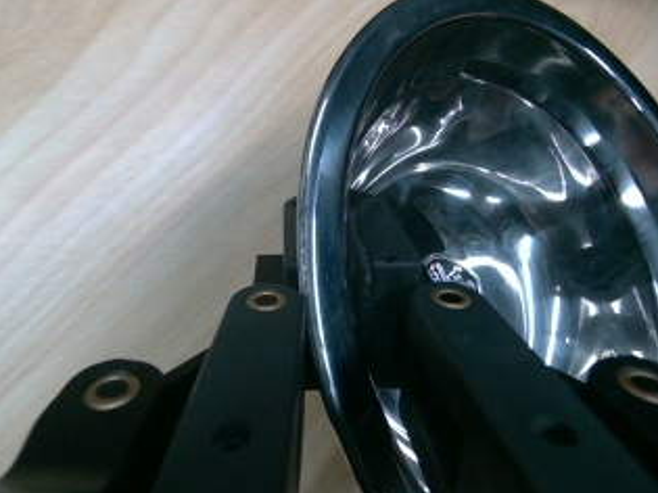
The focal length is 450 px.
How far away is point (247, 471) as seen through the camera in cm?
4.7

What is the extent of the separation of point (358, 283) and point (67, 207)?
0.340ft

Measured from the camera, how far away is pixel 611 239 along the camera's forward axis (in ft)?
0.553

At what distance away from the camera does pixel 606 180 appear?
6.67 inches

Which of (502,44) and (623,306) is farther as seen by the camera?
(623,306)

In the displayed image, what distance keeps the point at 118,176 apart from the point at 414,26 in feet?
0.337

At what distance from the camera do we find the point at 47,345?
0.408ft

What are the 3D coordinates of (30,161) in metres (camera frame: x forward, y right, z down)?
(0.141, -0.097, -0.028)

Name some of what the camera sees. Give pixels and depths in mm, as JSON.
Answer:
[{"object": "bowl", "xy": [531, 237], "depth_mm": 170}]

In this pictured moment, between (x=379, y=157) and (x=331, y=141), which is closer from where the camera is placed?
(x=331, y=141)

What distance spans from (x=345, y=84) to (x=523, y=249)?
10.5 centimetres

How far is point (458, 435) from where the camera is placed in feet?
0.203

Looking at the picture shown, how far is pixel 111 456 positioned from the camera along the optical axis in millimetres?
50

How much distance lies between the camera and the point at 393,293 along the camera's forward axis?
8.6cm

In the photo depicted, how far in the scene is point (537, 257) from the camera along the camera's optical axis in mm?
169

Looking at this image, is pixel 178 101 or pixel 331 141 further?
pixel 178 101

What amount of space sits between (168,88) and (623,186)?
0.556 feet

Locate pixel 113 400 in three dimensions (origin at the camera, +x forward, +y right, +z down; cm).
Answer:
(5.8, -2.9, 2.0)
